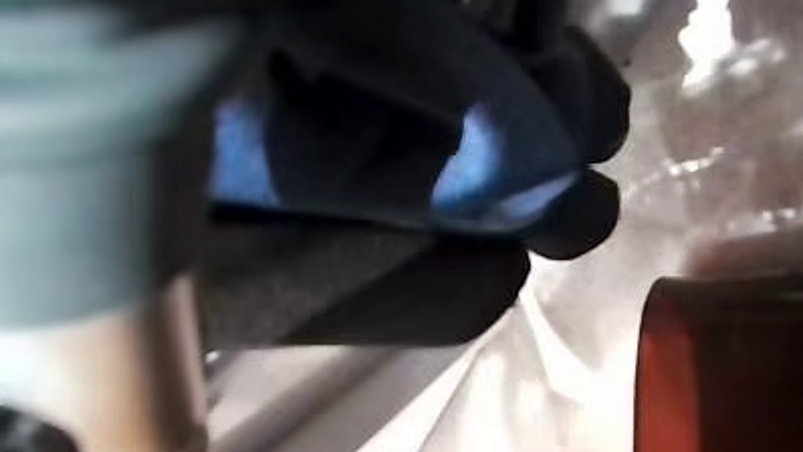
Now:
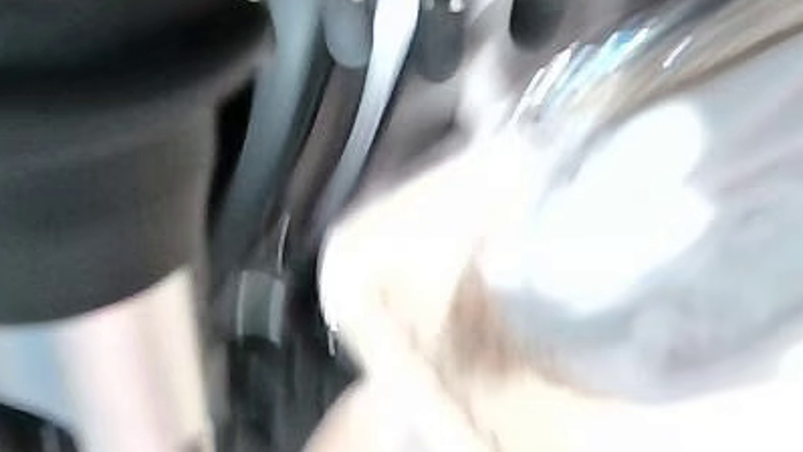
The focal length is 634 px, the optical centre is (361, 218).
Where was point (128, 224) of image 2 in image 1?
on the gripper
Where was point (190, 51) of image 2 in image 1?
on the gripper
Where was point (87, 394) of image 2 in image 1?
on the gripper
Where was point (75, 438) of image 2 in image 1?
on the gripper
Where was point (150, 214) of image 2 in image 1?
on the gripper
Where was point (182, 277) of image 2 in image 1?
on the gripper
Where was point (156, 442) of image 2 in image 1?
on the gripper
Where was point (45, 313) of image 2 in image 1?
on the gripper
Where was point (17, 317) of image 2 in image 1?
on the gripper
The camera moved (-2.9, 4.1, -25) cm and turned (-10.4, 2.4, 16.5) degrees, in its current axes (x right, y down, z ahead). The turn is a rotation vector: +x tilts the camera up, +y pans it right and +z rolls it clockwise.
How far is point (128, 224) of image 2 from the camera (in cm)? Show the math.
In image 1: it moves with the camera, so can't triangulate
Depth by eye ≈ 6.7 cm
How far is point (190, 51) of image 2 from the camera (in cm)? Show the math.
In image 1: it moves with the camera, so can't triangulate
Depth by eye ≈ 5.9 cm
